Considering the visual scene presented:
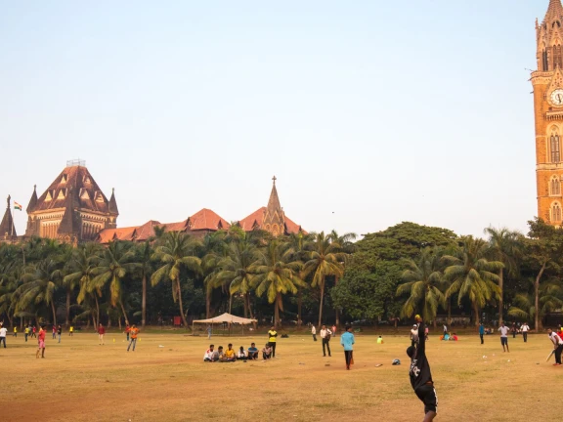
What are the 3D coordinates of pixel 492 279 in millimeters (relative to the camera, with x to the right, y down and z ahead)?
(16138, 5289, 55745)

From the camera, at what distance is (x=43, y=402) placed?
14.7 meters

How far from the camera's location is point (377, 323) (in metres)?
64.9

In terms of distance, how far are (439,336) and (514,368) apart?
28859 millimetres

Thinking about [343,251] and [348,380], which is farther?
[343,251]

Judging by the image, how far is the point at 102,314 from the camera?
75.7m

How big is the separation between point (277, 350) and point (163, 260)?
34.6 m

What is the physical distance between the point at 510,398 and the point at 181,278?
61.7 m

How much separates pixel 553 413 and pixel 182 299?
64.4 m

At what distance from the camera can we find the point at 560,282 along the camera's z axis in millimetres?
58829

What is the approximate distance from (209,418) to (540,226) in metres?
52.7

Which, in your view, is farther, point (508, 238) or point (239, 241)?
point (239, 241)

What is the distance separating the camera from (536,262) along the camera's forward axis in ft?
191

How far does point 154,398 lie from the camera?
50.8 feet

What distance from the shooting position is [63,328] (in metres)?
76.6

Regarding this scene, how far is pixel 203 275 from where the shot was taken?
235ft

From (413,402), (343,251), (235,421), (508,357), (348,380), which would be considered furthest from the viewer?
(343,251)

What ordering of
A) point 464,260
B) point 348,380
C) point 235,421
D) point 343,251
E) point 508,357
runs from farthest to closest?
point 343,251 > point 464,260 > point 508,357 > point 348,380 > point 235,421

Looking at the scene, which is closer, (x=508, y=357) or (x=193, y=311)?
(x=508, y=357)

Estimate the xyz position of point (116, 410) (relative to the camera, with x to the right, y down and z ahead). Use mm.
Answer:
(-3118, 3786, 13530)

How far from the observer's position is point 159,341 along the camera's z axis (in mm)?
46640

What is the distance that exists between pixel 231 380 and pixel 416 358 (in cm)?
1031

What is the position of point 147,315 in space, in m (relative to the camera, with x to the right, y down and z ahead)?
(-14.84, 11.50, 78.99)
